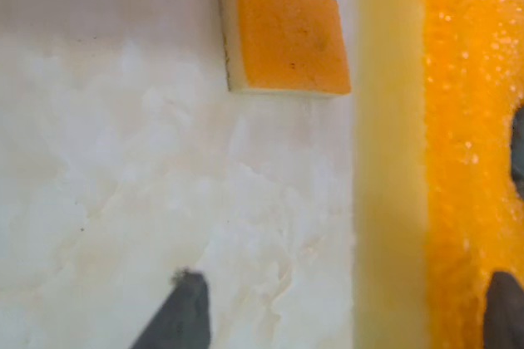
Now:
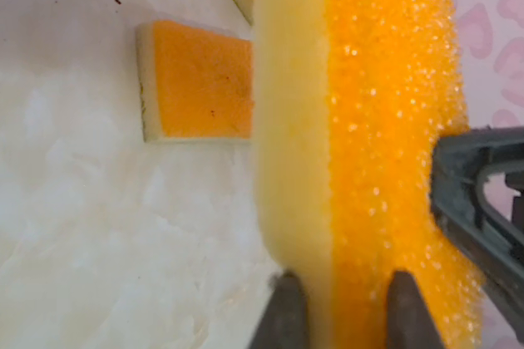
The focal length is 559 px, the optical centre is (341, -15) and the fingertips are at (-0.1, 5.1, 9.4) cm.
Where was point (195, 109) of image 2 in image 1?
[276, 61]
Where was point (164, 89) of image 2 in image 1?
[247, 40]
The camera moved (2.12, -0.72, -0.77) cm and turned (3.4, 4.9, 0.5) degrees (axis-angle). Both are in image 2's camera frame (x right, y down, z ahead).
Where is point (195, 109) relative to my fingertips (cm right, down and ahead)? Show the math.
In image 1: (276, 61)
Lens distortion: small
Without the rotation = (276, 61) rotated by (-3.4, -4.9, -0.5) degrees = (227, 97)
Shift in x = 227 - 195 = 32 px
Pixels from centre = 227 - 341 = -114 px
Depth = (focal length · move right - pixels from centre · move ahead) / shift = (559 · 2.12 - (-114) · (-0.77)) / 32 = (1185.08 - 87.78) / 32 = 1097.3 / 32 = 34.3 cm
Right of the camera ≈ -9.0 cm
Down from the camera ≈ 7.1 cm
Offset = (right, down, depth) - fingertips = (-9.0, 7.1, 34.3) - (-0.1, 5.1, 9.4) = (-8.9, 2.0, 24.9) cm
Between the fingers? no
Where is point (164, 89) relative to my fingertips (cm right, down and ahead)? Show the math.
In image 1: (247, 40)
Lens distortion: small
Without the rotation = (247, 40) rotated by (-3.4, -4.9, -0.5) degrees = (197, 76)
Shift in x = 197 - 164 = 33 px
Pixels from centre = 197 - 341 = -144 px
Depth = (focal length · move right - pixels from centre · move ahead) / shift = (559 · 2.12 - (-144) · (-0.77)) / 33 = (1185.08 - 110.88) / 33 = 1074.2 / 33 = 32.6 cm
Right of the camera ≈ -10.4 cm
Down from the camera ≈ 5.7 cm
Offset = (right, down, depth) - fingertips = (-10.4, 5.7, 32.6) - (-0.1, 5.1, 9.4) = (-10.3, 0.6, 23.2) cm
Between the fingers? no
